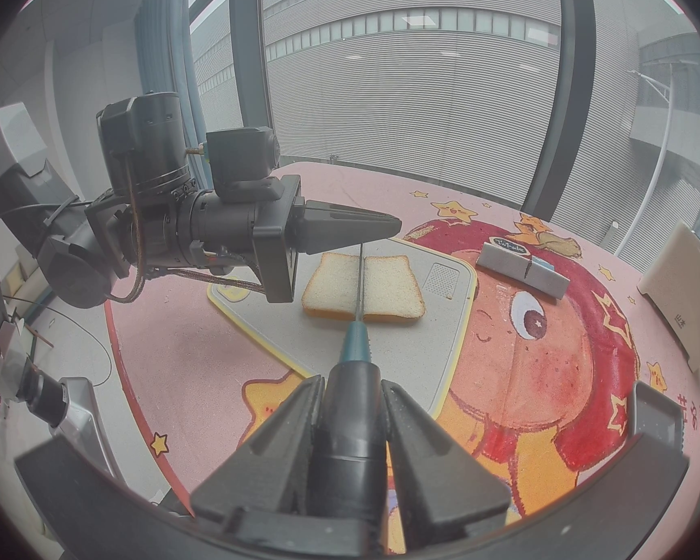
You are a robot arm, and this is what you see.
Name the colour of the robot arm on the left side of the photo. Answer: The robot arm on the left is mostly black.
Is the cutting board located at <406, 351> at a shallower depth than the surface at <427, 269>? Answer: Yep.
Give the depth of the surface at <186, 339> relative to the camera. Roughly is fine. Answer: 0.17 m.
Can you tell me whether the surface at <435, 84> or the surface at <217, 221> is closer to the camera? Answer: The surface at <217, 221>.
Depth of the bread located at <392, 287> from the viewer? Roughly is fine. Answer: 0.19 m.
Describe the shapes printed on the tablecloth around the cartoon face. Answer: Cartoon stars
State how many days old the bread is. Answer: Can't tell from the photo
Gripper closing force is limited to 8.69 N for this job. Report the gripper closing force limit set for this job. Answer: 8.69 N
